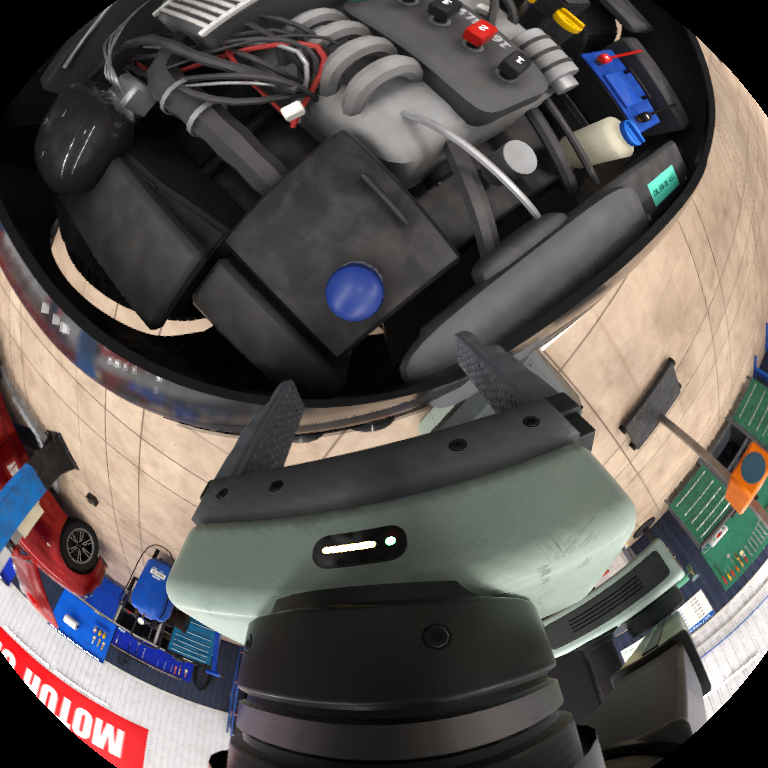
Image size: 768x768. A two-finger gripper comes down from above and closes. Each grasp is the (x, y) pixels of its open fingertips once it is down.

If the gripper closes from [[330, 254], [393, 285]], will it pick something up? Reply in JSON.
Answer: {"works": false, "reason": "slips"}

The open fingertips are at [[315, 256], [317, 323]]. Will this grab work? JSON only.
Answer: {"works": false, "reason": "misses"}

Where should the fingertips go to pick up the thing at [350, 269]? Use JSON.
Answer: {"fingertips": [[323, 277], [386, 304]]}

